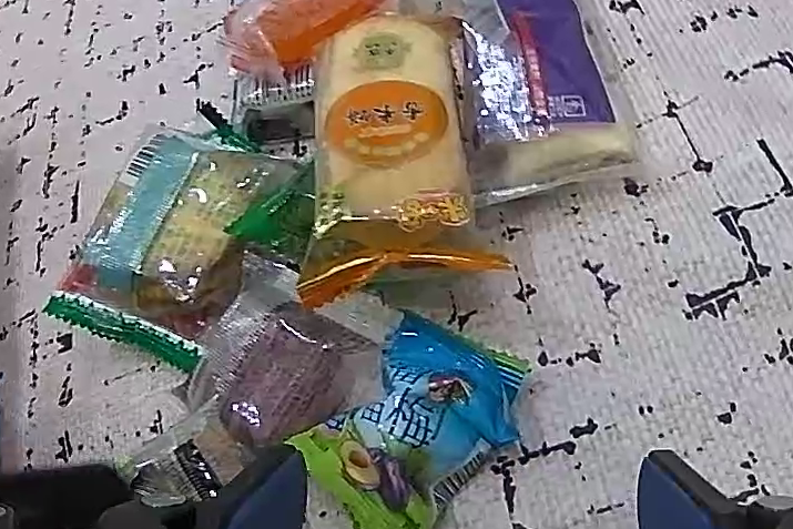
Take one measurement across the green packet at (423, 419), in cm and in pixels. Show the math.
Actual span ≈ 5.4 cm
Endpoints: (343, 506), (489, 349)
Span in the image = √((489 − 343)² + (506 − 349)²) = 214 px
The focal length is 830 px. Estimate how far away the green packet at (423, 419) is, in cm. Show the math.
Depth = focal length × actual span / span in the image = 830 × 5.4 / 214 = 20.9 cm
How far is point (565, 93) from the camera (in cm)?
23.4
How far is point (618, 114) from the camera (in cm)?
23.8
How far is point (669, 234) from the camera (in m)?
0.225
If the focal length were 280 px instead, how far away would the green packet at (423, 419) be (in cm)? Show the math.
Depth = focal length × actual span / span in the image = 280 × 5.4 / 214 = 7.1 cm
